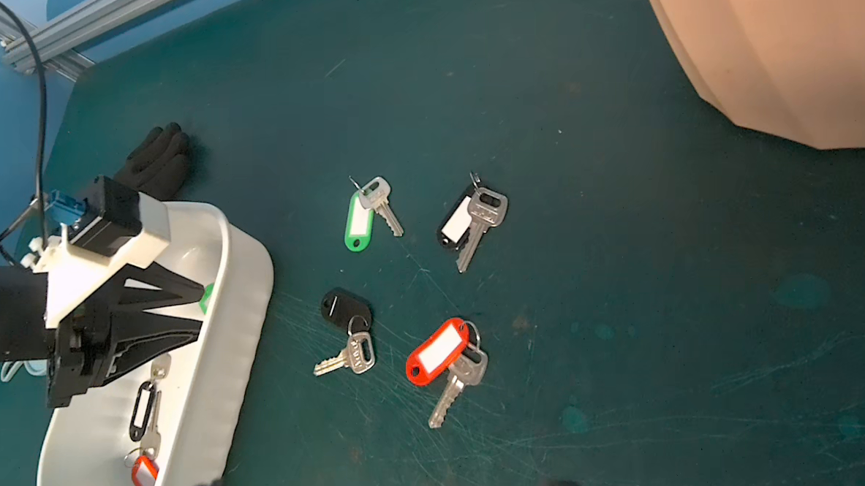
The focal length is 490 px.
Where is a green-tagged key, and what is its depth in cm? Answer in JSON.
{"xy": [358, 215], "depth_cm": 38.4}
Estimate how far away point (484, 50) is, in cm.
37.1
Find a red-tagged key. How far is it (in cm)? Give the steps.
Pixel: (431, 359)
Edges: (409, 379), (467, 324)
Span in pixels = √((467 - 409)² + (379 - 324)²) = 80 px
True span ≈ 5.1 cm
Distance from the camera = focal length · true span / span in pixels = 490 · 5.1 / 80 = 31.2 cm
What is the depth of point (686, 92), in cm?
28.2
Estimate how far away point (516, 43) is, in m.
0.357
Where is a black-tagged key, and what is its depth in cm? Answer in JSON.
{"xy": [344, 307], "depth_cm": 36.4}
